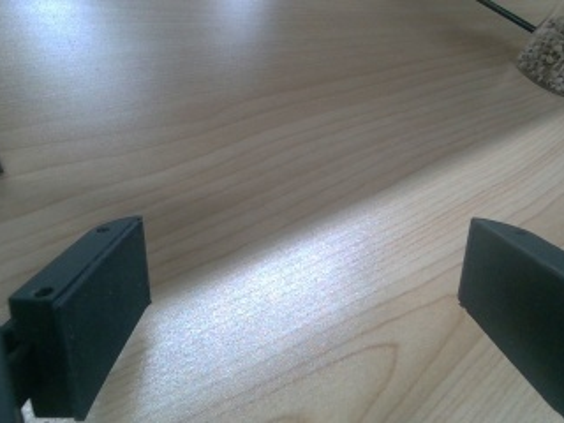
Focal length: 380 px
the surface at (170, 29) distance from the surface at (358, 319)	190 millimeters
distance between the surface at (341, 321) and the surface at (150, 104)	124 millimeters
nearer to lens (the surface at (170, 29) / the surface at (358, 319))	the surface at (358, 319)
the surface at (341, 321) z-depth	127 millimeters
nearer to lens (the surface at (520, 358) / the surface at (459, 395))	the surface at (520, 358)
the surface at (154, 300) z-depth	116 millimeters
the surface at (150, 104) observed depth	172 millimeters
